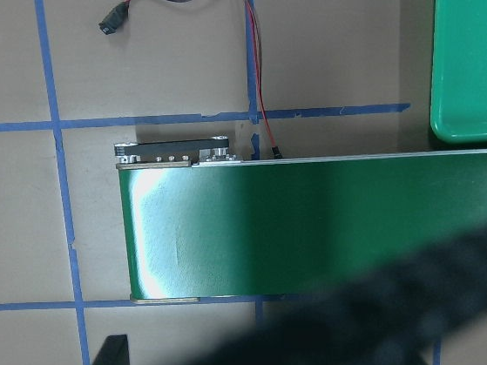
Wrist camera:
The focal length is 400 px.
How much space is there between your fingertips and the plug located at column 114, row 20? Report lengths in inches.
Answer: 15.8 inches.
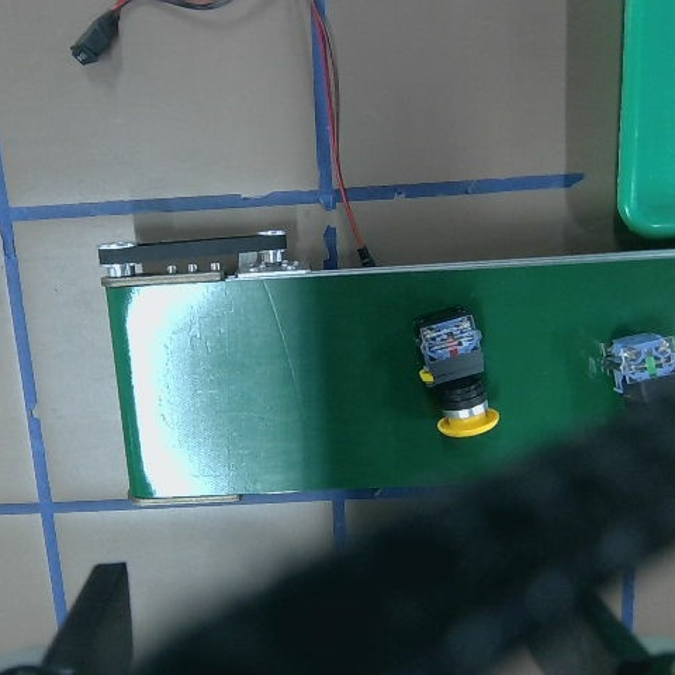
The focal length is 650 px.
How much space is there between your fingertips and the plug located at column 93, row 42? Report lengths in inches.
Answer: 15.7 inches.
